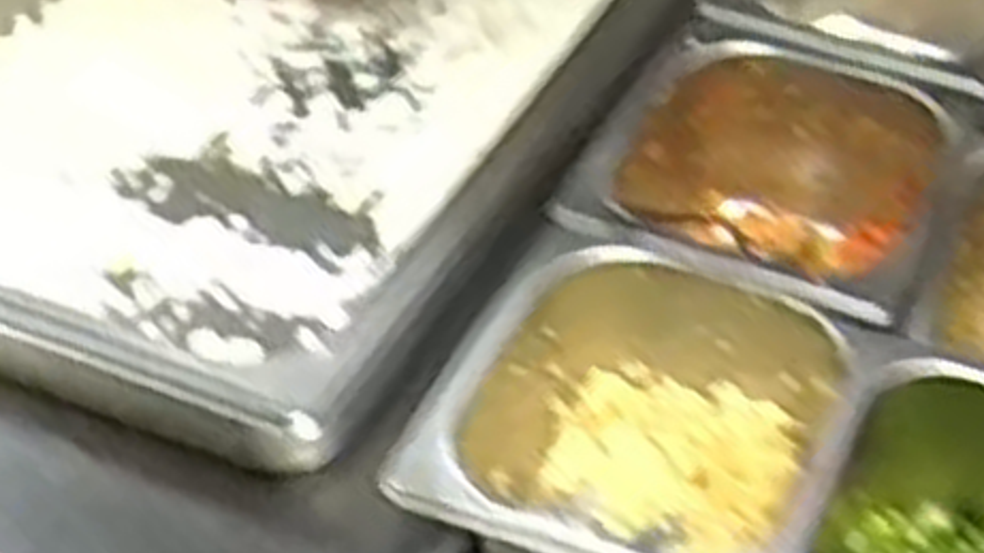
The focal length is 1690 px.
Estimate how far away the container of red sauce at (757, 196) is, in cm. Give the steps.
Edges: (605, 124), (929, 229)
Real span: about 16.6 cm
Apparent span = sqrt((929 - 605)^2 + (229 - 124)^2) = 341 px
Distance from the camera = focal length * real span / apparent span = 1690 * 16.6 / 341 = 82.3 cm
